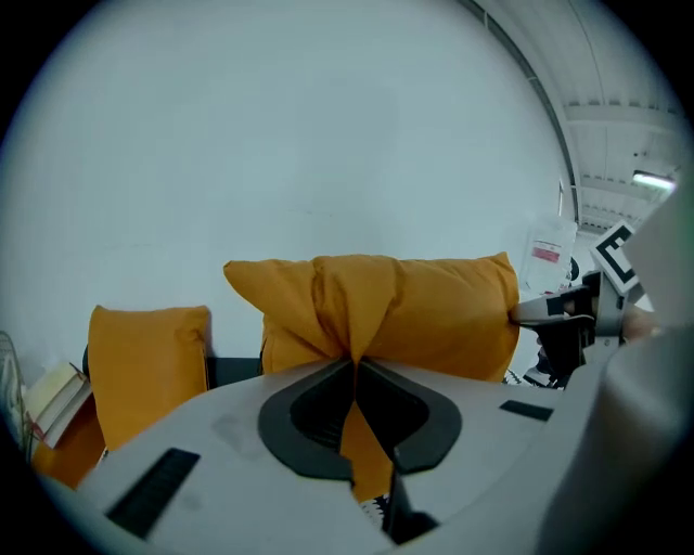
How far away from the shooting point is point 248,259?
0.301 metres

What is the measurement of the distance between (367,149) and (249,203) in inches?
10.77

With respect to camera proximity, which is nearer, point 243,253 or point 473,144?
point 243,253

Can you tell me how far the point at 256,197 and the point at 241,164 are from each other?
0.249 ft

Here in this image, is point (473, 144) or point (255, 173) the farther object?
point (473, 144)

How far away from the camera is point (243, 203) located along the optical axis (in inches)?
10.56

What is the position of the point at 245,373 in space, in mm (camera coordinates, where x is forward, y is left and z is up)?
(324, 254, -236)

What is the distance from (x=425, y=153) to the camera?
35.1 cm

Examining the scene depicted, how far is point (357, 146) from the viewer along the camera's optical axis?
0.987 feet

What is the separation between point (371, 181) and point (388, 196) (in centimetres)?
5.5

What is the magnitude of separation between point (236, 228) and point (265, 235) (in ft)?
0.193

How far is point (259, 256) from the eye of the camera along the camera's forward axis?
0.307 m

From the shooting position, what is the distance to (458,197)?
424 millimetres

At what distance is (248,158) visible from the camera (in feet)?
0.804

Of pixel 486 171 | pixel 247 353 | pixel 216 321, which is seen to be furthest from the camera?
pixel 486 171

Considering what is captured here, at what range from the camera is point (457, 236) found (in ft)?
1.521

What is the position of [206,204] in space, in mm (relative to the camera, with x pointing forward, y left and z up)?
(243, 279, 142)

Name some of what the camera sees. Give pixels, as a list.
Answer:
- orange cloth (358, 314)
